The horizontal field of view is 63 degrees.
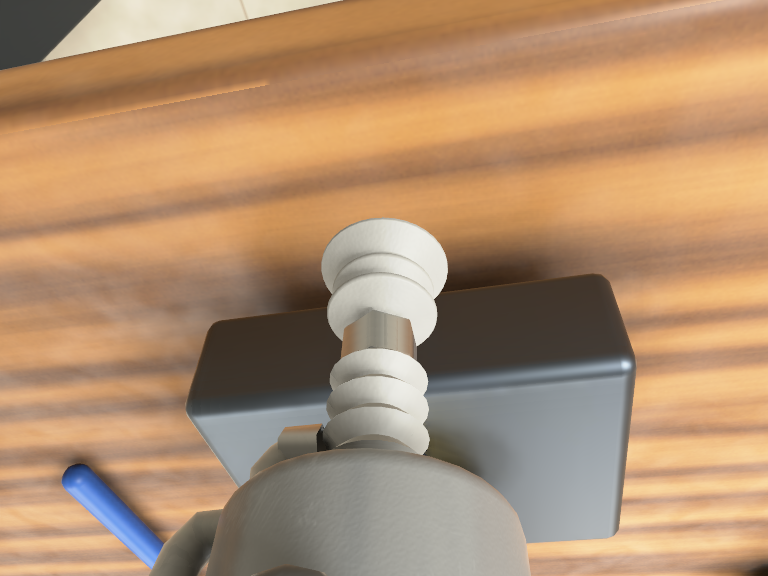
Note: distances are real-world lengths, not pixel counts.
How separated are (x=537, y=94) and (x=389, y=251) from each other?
112mm

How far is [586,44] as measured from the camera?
0.624 feet

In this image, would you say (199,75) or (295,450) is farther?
(199,75)

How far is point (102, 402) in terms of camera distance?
1.060ft

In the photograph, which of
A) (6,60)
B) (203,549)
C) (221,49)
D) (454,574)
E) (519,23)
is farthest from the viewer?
(6,60)

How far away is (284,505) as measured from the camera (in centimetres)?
6.8

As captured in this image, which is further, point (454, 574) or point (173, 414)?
point (173, 414)

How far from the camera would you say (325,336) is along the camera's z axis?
0.222m

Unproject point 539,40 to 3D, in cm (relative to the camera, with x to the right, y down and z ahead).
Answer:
(4.7, -7.5, 19.1)

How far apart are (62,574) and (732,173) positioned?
0.514 m

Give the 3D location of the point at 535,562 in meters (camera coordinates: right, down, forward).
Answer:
(0.106, 0.191, 0.440)

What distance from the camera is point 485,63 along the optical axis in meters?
0.195

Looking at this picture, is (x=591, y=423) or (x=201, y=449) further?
(x=201, y=449)

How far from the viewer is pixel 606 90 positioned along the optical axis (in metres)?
0.200

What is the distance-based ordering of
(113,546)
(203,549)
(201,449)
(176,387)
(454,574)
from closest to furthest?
(454,574), (203,549), (176,387), (201,449), (113,546)

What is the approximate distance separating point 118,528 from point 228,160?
0.904ft

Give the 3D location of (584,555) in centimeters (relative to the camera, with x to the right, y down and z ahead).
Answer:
(13.7, 18.3, 43.1)

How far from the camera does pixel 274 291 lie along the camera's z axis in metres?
0.265

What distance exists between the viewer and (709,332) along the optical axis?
0.275m

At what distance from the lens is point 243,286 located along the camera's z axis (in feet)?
0.865

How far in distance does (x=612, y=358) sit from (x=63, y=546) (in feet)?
1.373

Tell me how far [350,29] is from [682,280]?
0.162m

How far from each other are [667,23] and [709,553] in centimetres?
37.5
